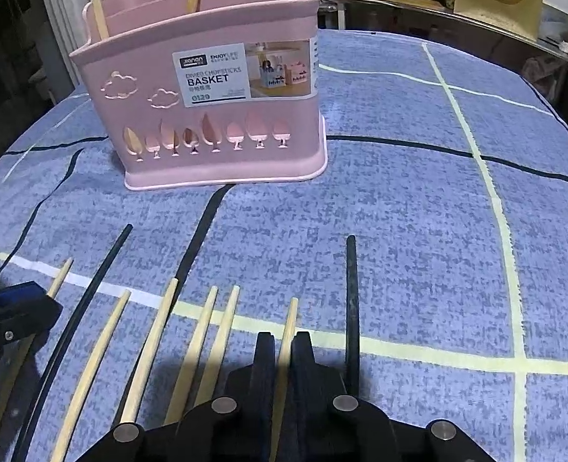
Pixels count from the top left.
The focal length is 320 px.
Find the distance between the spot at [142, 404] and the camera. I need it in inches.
roughly 4.3 inches

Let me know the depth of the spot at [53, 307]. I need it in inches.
roughly 5.5 inches

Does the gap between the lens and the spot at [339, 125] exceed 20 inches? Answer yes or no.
no

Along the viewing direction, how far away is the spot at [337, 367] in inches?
roughly 4.5 inches

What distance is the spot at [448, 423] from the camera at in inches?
roughly 2.3 inches

